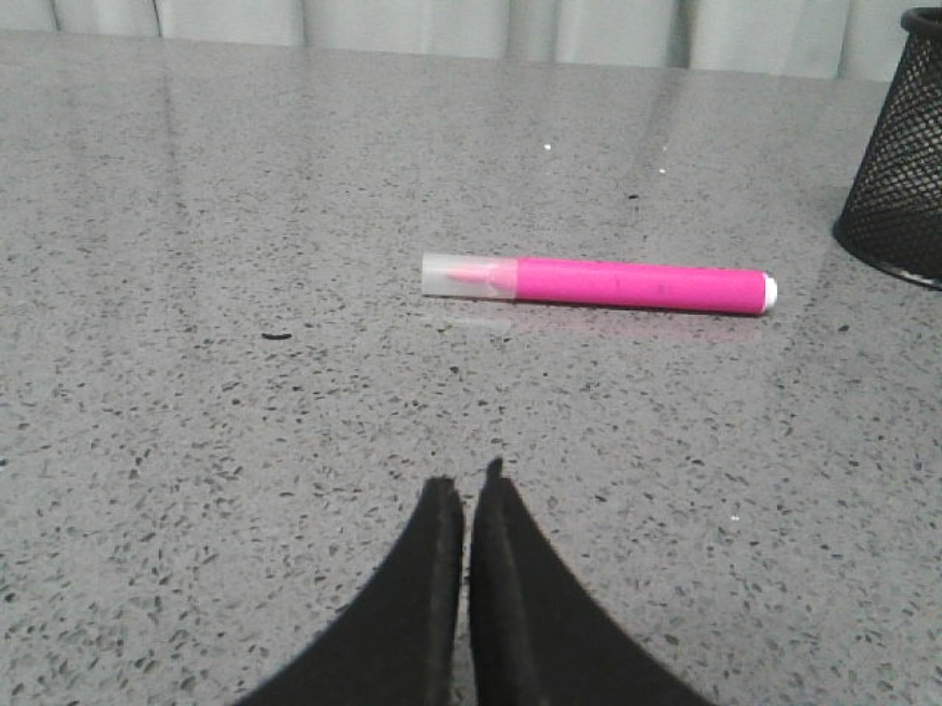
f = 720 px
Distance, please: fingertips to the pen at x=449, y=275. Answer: 160 mm away.
